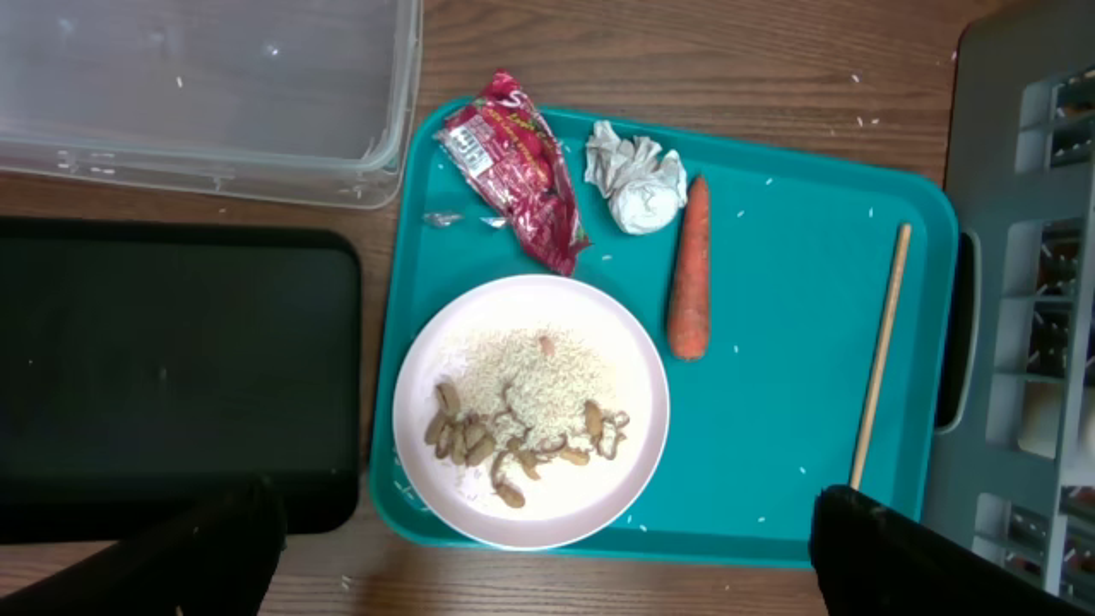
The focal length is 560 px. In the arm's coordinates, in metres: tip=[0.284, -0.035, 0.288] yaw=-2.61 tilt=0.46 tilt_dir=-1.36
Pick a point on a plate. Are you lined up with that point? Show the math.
Plate: at (584, 495)
Going straight down, the gripper lands at: (480, 350)
Error right in the picture ≈ 0.075 m
Error up in the picture ≈ -0.102 m
Picture right, in the arm's axes = (cos(yaw), sin(yaw)) = (cos(-2.61), sin(-2.61)) = (-0.862, -0.507)
Picture up, in the arm's axes = (-sin(yaw), cos(yaw)) = (0.507, -0.862)
Move = error right × picture right + error up × picture up = 0.075 × (-0.862, -0.507) + (-0.102) × (0.507, -0.862) = (-0.116, 0.050) m
Target = tip + move = (0.284, -0.035) + (-0.116, 0.050) = (0.168, 0.015) m
Length of the move = √((-0.116)² + 0.050²) = 0.126 m
Lined up (within 0.02 m)? 0.126 ≥ 0.02, so no
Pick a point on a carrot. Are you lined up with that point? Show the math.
Carrot: at (690, 300)
Going straight down, the gripper lands at: (480, 350)
Error right in the picture ≈ 0.143 m
Error up in the picture ≈ 0.036 m
Picture right, in the arm's axes = (cos(yaw), sin(yaw)) = (cos(-2.61), sin(-2.61)) = (-0.862, -0.507)
Picture up, in the arm's axes = (-sin(yaw), cos(yaw)) = (0.507, -0.862)
Move = error right × picture right + error up × picture up = 0.143 × (-0.862, -0.507) + 0.036 × (0.507, -0.862) = (-0.105, -0.104) m
Target = tip + move = (0.284, -0.035) + (-0.105, -0.104) = (0.179, -0.139) m
Length of the move = √((-0.105)² + (-0.104)²) = 0.148 m
Lined up (within 0.02 m)? 0.148 ≥ 0.02, so no
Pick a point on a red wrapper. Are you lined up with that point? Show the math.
Red wrapper: at (500, 142)
Going straight down, the gripper lands at: (480, 350)
Error right in the picture ≈ 0.012 m
Error up in the picture ≈ 0.139 m
Picture right, in the arm's axes = (cos(yaw), sin(yaw)) = (cos(-2.61), sin(-2.61)) = (-0.862, -0.507)
Picture up, in the arm's axes = (-sin(yaw), cos(yaw)) = (0.507, -0.862)
Move = error right × picture right + error up × picture up = 0.012 × (-0.862, -0.507) + 0.139 × (0.507, -0.862) = (0.060, -0.126) m
Target = tip + move = (0.284, -0.035) + (0.060, -0.126) = (0.344, -0.161) m
Length of the move = √(0.060² + (-0.126)²) = 0.140 m
Lined up (within 0.02 m)? 0.140 ≥ 0.02, so no
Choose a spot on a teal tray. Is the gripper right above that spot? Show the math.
Teal tray: at (770, 396)
Going straight down, the gripper lands at: (480, 350)
Error right in the picture ≈ 0.218 m
Error up in the picture ≈ -0.035 m
Picture right, in the arm's axes = (cos(yaw), sin(yaw)) = (cos(-2.61), sin(-2.61)) = (-0.862, -0.507)
Picture up, in the arm's axes = (-sin(yaw), cos(yaw)) = (0.507, -0.862)
Move = error right × picture right + error up × picture up = 0.218 × (-0.862, -0.507) + (-0.035) × (0.507, -0.862) = (-0.206, -0.080) m
Target = tip + move = (0.284, -0.035) + (-0.206, -0.080) = (0.078, -0.115) m
Length of the move = √((-0.206)² + (-0.080)²) = 0.221 m
Lined up (within 0.02 m)? 0.221 ≥ 0.02, so no
